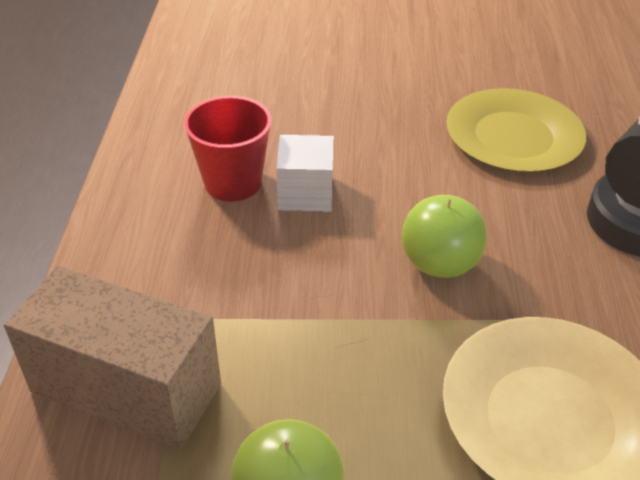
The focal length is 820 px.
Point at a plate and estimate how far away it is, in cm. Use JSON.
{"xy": [546, 402], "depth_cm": 68.8}
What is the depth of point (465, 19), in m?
1.161
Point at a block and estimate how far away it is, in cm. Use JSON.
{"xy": [305, 173], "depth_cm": 83.0}
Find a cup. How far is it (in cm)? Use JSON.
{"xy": [229, 162], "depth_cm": 82.5}
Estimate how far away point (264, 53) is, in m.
1.090
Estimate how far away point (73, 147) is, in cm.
219.4
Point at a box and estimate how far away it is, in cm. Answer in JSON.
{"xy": [117, 355], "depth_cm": 61.3}
